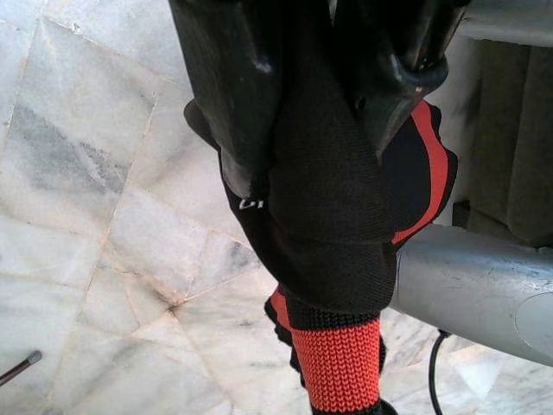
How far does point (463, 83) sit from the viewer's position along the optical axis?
0.873m

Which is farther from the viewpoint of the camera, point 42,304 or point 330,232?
point 42,304

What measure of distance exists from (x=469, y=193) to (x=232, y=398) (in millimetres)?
941

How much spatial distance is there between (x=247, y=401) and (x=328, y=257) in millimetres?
1211

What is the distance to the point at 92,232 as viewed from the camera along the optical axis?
80.6 centimetres

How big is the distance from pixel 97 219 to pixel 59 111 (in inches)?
9.59

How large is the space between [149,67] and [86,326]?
0.658m

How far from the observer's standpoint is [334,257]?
66 mm

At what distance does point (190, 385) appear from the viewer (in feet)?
3.431

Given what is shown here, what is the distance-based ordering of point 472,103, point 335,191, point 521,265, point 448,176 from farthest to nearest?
point 472,103 → point 521,265 → point 448,176 → point 335,191

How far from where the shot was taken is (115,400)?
0.995 meters

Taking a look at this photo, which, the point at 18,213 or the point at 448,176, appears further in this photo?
the point at 18,213

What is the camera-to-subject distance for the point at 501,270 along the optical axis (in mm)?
236

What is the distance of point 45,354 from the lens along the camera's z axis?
888mm

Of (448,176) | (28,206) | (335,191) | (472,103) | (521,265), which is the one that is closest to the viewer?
(335,191)

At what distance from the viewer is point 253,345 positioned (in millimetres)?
1022

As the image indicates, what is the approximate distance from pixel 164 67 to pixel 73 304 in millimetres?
614

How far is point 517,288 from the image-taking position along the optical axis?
8.98 inches

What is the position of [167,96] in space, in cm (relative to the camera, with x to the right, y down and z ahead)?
(-23.4, -25.0, 74.0)

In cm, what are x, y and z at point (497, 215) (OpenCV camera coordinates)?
(55.3, 0.7, 85.9)

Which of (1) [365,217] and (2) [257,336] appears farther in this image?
(2) [257,336]

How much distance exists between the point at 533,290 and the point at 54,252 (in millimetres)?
899

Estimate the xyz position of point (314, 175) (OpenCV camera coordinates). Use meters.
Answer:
(0.007, -0.007, 0.060)
